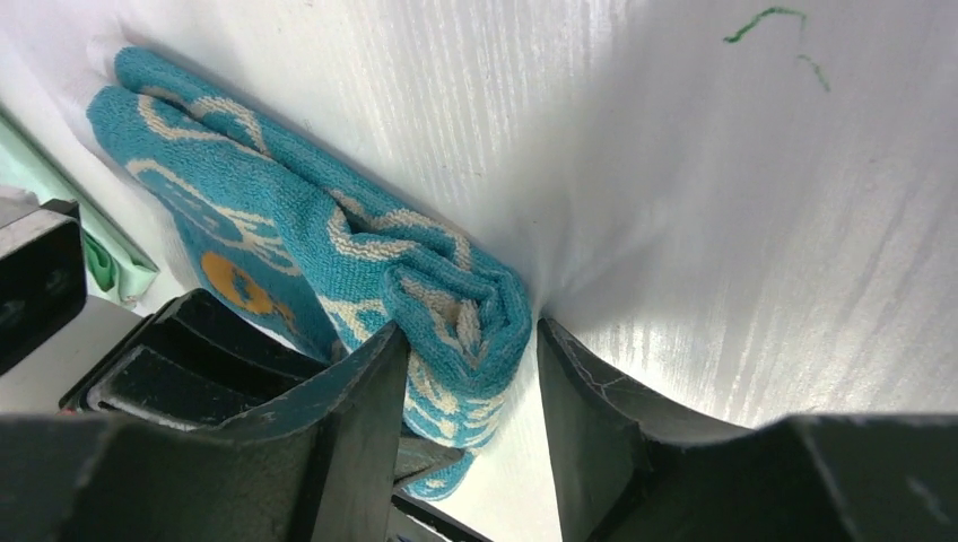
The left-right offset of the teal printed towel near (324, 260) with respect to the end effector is 4.5 cm left.
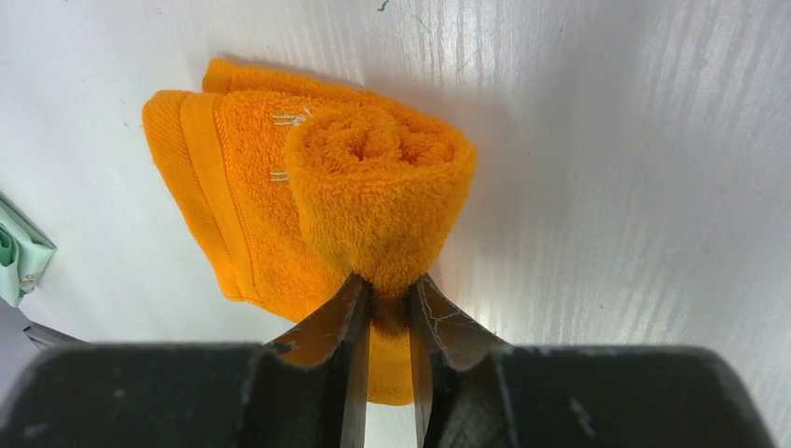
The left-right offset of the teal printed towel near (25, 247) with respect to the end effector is 31.3 cm left.
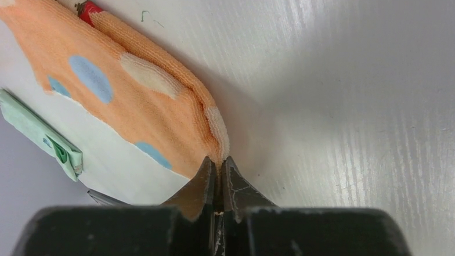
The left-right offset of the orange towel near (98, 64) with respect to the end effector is 8.5 cm left.
